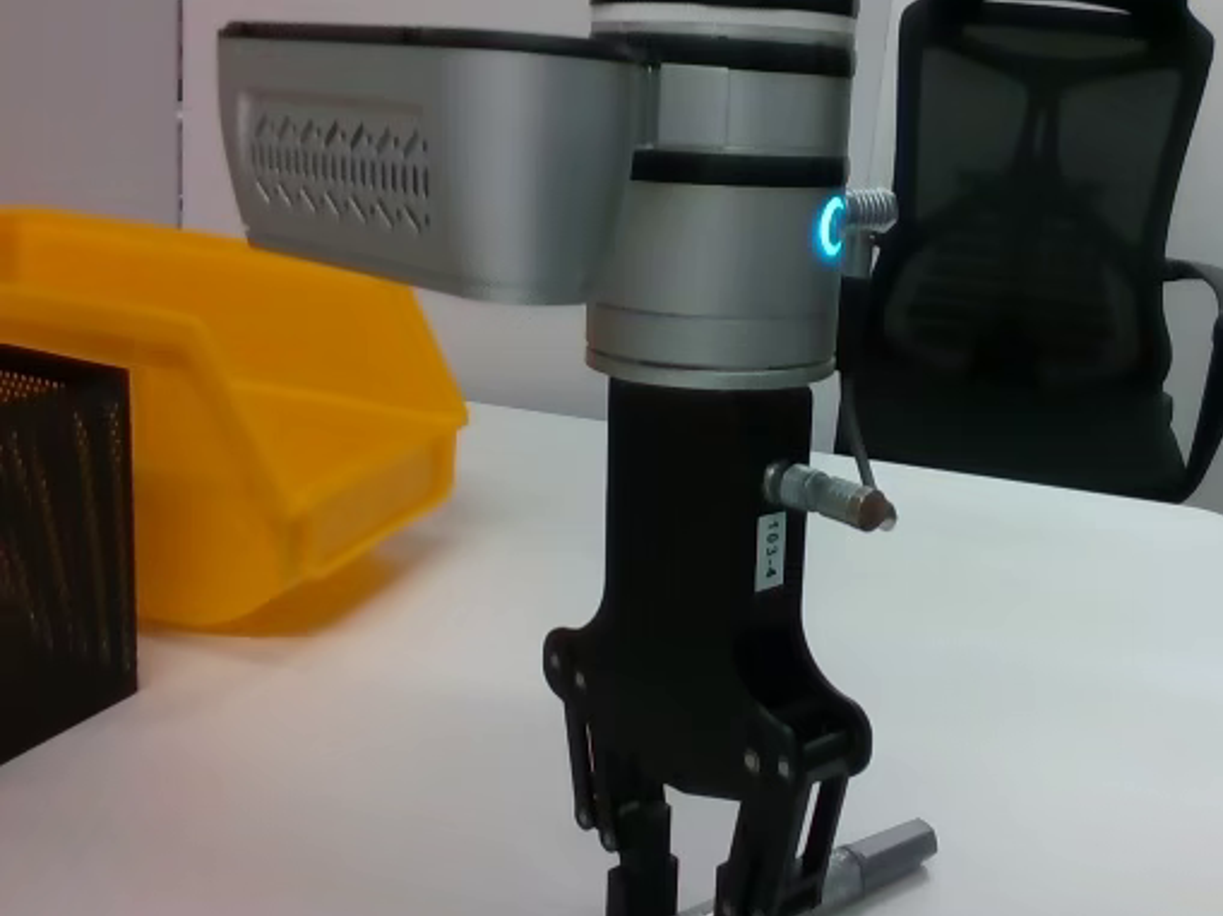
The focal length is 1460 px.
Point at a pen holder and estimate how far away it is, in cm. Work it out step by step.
Position in the image: (66, 474)
Edges: (68, 359), (68, 727)
Span in the image = 727 - 359 = 368 px
Actual span ~ 11.4 cm
Distance from the camera = focal length * actual span / span in the image = 1460 * 11.4 / 368 = 45.2 cm
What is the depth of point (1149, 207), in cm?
223.7
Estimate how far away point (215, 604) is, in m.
0.519
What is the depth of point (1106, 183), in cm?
224.4
